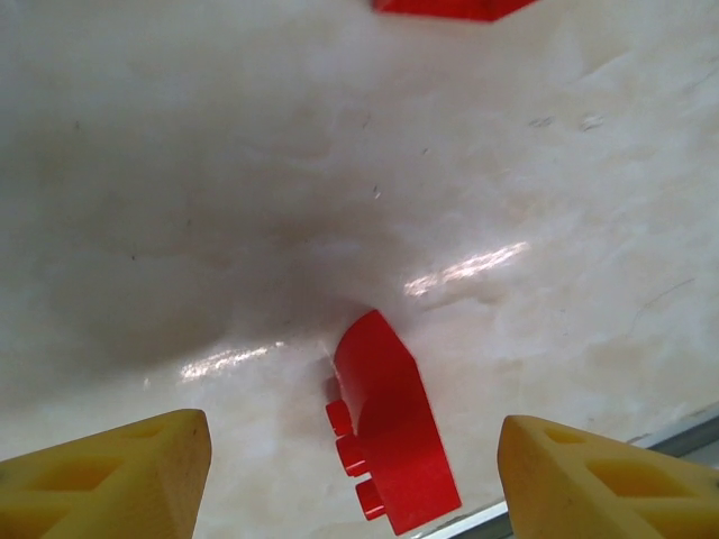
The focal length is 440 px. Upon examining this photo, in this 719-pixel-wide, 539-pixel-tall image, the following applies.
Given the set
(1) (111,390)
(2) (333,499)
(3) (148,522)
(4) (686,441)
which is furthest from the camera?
(4) (686,441)

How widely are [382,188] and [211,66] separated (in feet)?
0.17

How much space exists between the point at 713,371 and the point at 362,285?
0.478 ft

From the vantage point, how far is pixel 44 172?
0.10 metres

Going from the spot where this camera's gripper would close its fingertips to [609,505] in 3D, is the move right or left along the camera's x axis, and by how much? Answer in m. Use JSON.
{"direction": "right", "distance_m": 0.034}

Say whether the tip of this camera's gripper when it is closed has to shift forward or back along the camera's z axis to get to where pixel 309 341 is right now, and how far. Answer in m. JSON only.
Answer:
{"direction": "forward", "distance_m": 0.032}

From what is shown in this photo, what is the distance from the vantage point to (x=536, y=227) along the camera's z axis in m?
0.13

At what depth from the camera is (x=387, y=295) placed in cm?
12.7

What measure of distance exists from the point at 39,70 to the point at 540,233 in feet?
0.44

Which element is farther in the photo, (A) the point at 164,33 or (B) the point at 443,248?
(B) the point at 443,248

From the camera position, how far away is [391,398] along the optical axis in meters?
0.10

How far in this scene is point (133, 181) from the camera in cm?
10.4

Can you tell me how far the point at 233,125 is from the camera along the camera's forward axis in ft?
0.35

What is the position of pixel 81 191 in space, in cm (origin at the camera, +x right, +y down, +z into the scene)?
(-6.3, -1.9, 10.2)

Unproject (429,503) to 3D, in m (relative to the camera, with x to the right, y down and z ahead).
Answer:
(0.020, 0.058, 0.110)

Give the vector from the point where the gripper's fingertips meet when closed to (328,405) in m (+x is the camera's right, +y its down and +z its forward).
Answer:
(-0.008, 0.005, 0.038)

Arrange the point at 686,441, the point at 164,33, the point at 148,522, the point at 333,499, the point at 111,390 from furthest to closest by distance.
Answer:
the point at 686,441 → the point at 333,499 → the point at 111,390 → the point at 164,33 → the point at 148,522

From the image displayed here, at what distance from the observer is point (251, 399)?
0.13 m

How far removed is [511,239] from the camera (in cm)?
13.1

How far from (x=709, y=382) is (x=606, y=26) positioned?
0.453 ft

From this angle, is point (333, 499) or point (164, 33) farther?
point (333, 499)

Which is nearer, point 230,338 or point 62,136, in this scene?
point 62,136

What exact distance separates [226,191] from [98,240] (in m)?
0.03

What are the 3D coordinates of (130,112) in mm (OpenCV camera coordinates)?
(-50, -37, 100)

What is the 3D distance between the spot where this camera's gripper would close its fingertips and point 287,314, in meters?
0.04

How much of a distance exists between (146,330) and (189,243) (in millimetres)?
26

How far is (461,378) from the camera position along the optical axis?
14.1cm
